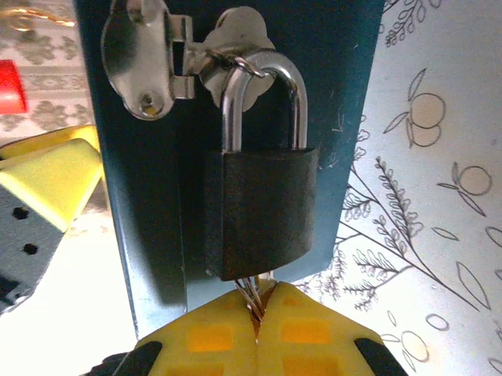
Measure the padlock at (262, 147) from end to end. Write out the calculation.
Actual span ≈ 5.3 cm
Opposite edges: (254, 275), (269, 50)
Apparent span = √((269 - 254)² + (275 - 50)²) = 225 px
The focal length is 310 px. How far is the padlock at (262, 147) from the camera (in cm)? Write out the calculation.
Distance from the camera = focal length · actual span / apparent span = 310 · 5.3 / 225 = 7.3 cm
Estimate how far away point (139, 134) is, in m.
0.072
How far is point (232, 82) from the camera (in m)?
0.068
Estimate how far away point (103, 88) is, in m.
0.065
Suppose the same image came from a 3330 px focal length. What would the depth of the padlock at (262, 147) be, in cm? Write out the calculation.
Distance from the camera = focal length · actual span / apparent span = 3330 · 5.3 / 225 = 78.4 cm
